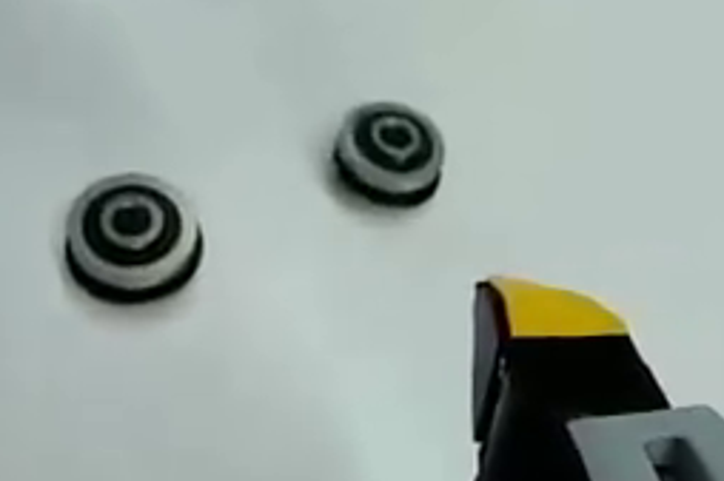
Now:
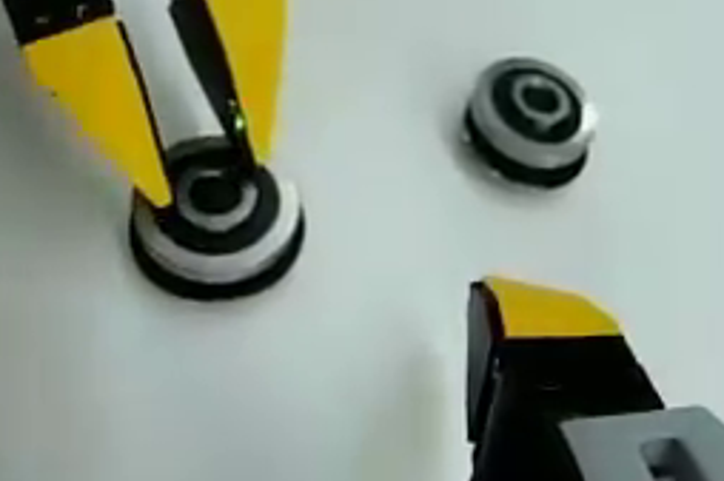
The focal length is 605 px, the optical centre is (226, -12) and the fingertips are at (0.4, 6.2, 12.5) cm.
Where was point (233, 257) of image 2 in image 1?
[148, 268]
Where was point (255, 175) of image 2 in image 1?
[160, 199]
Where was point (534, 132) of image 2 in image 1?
[391, 164]
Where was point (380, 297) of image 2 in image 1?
[269, 302]
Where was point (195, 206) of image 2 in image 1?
[115, 227]
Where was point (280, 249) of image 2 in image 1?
[185, 260]
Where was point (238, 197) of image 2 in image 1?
[148, 219]
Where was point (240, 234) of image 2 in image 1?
[152, 249]
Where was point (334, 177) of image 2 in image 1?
[225, 204]
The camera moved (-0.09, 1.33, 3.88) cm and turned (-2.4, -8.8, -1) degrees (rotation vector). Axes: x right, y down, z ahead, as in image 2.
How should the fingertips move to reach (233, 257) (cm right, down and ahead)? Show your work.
Same point in image 1: (148, 268)
Lens distortion: too large to triangulate
Depth by eye ~ 13.1 cm
Right of the camera ~ 0.2 cm
Down from the camera ~ 6.3 cm
Offset = (right, down, depth) - fingertips = (0.2, 6.3, 13.1) - (0.4, 6.2, 12.5) = (-0.2, 0.1, 0.6) cm
Between the fingers? maybe
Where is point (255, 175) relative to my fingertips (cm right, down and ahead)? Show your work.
Same point in image 1: (160, 199)
Lens distortion: small
With the camera's turn undone = (160, 199) rotated by (2.4, 8.8, 1) degrees = (250, 170)
Parallax in x = 250 - 255 = -5 px, too small to triangulate
Depth by eye ~ 14.6 cm
Right of the camera ~ 0.7 cm
Down from the camera ~ 4.7 cm
Offset = (right, down, depth) - fingertips = (0.7, 4.7, 14.6) - (0.4, 6.2, 12.5) = (0.3, -1.5, 2.1) cm
Between the fingers? no
